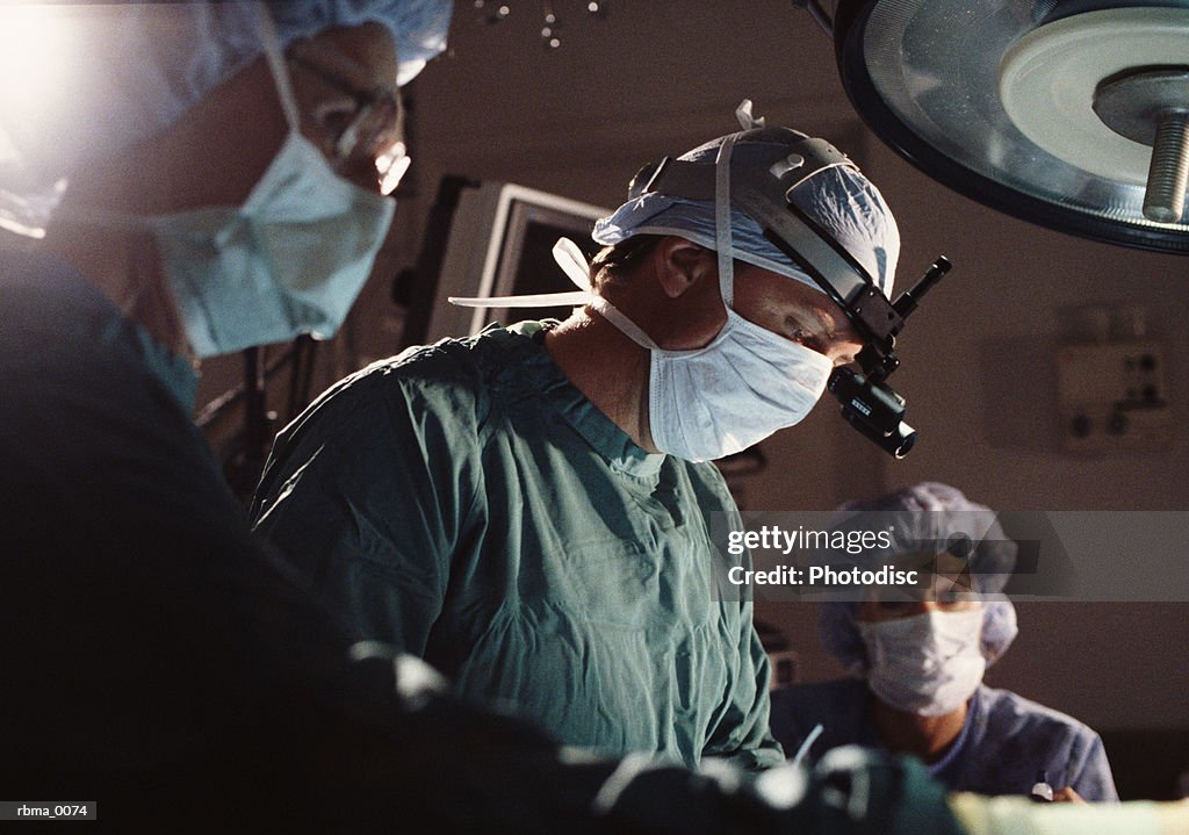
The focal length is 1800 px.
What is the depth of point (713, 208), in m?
1.502
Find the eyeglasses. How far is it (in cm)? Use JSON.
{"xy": [359, 124], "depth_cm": 107.3}
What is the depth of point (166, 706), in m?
0.941
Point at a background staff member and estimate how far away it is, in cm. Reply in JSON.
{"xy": [938, 664], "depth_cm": 224.8}
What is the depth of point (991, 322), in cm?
288.1
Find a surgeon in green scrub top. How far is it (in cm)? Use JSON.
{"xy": [586, 476], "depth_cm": 149.4}
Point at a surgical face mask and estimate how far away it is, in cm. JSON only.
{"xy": [726, 388], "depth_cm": 152.6}
